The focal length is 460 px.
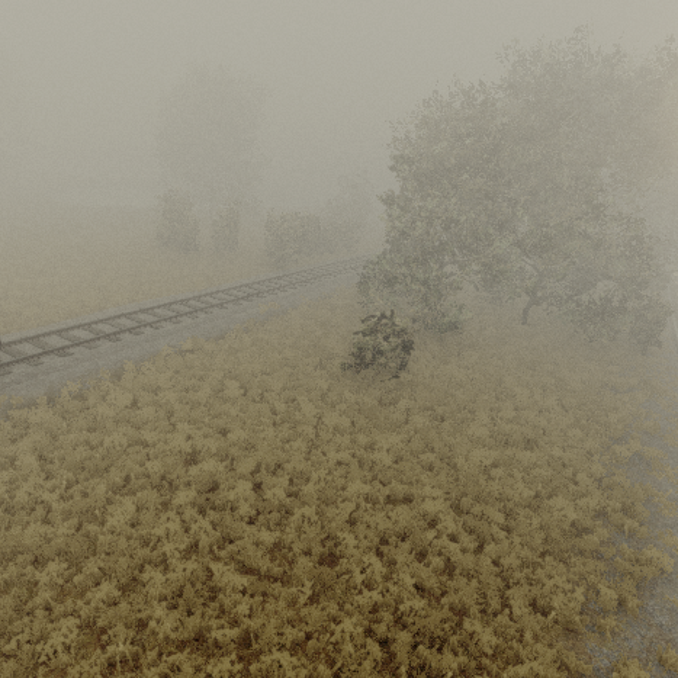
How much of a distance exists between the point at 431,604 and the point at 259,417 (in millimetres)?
8168

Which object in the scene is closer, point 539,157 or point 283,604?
point 283,604

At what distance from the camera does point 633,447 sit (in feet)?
53.0

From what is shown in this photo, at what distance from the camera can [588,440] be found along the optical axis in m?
16.4

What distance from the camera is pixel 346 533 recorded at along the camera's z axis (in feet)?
35.1

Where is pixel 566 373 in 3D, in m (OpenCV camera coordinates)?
(11.19, 1.74, 22.50)

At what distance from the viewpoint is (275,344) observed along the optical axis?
2150 centimetres

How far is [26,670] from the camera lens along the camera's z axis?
25.7 ft

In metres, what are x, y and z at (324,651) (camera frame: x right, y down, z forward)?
(-0.27, 5.92, 8.68)

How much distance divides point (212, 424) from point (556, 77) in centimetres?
2128

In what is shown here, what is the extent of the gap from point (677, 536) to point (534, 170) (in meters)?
17.6

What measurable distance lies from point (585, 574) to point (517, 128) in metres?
18.9

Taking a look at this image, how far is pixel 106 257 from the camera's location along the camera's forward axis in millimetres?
30985

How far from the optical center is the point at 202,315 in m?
22.7

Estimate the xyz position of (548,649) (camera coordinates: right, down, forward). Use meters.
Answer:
(4.06, 6.03, 8.79)

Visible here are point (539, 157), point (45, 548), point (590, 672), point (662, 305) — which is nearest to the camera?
point (590, 672)

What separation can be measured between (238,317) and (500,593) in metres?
17.5

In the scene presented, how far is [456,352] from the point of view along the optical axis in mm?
23493

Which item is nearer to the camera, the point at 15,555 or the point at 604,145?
the point at 15,555

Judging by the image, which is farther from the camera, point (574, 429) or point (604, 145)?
point (604, 145)

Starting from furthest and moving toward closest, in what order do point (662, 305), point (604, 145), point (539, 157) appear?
1. point (662, 305)
2. point (604, 145)
3. point (539, 157)
